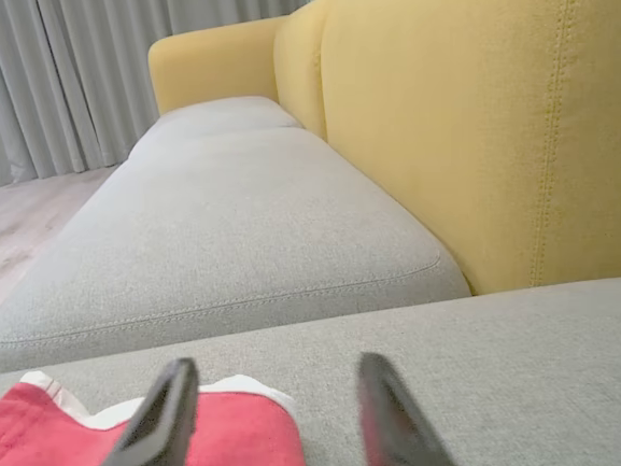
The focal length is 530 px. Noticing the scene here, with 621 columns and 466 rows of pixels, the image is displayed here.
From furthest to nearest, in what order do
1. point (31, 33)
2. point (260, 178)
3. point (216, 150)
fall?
point (31, 33) → point (216, 150) → point (260, 178)

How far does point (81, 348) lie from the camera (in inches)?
20.64

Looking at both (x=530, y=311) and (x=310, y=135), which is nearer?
(x=530, y=311)

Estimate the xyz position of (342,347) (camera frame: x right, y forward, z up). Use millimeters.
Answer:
(22, 350, -76)

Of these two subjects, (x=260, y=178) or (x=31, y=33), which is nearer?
(x=260, y=178)

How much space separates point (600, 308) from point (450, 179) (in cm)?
31.8

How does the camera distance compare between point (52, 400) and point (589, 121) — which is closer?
point (52, 400)

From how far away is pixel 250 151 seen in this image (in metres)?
1.177

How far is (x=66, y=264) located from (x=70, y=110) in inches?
123.67

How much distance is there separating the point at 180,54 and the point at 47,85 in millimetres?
1193

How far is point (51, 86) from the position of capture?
11.045ft

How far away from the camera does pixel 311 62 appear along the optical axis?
164.0 cm

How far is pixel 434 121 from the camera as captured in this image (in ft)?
2.366

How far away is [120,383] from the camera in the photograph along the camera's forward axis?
0.333 meters

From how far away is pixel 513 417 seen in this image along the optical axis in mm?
264

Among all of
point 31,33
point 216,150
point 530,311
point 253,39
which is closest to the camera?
point 530,311

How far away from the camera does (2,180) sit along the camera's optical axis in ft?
11.346

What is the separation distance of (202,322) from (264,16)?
10.714 feet

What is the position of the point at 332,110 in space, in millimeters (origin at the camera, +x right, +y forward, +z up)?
(51, 1442, 304)

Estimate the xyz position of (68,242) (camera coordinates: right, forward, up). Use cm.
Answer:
(-34.6, 74.6, -1.3)

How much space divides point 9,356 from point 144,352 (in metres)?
0.245

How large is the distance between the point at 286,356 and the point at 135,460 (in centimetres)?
26.9

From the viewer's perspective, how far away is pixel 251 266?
1.917 ft
